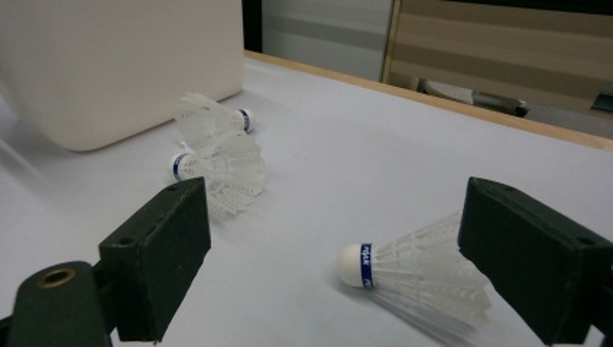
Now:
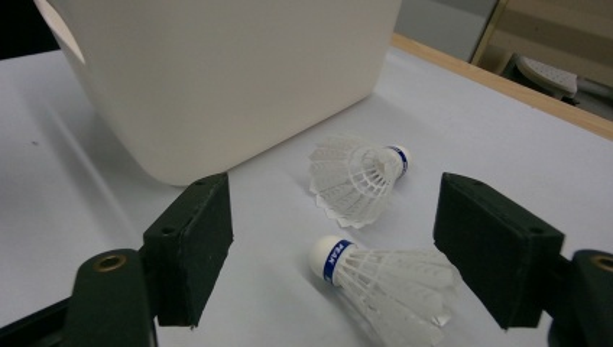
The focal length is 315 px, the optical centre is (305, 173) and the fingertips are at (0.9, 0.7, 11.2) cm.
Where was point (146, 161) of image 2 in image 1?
[52, 131]
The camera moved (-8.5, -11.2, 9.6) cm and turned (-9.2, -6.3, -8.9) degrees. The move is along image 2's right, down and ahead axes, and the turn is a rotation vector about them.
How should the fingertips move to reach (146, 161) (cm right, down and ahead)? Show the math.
In image 1: (52, 131)
Lens distortion: small
Without the rotation = (52, 131) rotated by (9.2, 6.3, 8.9) degrees = (108, 48)
Shift in y = 48 - 161 = -113 px
Pixels from centre = 48 - 173 = -125 px
Depth = (focal length · move down - pixels from centre · move ahead) / shift = (315 · (-11.2) - (-125) · 9.6) / (-113) = (-3528 - (-1200)) / (-113) = -2328 / (-113) = 20.6 cm
Right of the camera = (x - centre x) · depth / focal length = (146 - 305) · 20.6 / 315 = -10.4 cm
Down from the camera = (y - centre y) · depth / focal length = (161 - 173) · 20.6 / 315 = -0.8 cm
From the fingertips = (right, down, depth) - fingertips = (-10.4, -0.8, 20.6) - (0.9, 0.7, 11.2) = (-11.3, -1.5, 9.4) cm
Would the fingertips close on that exact spot? no
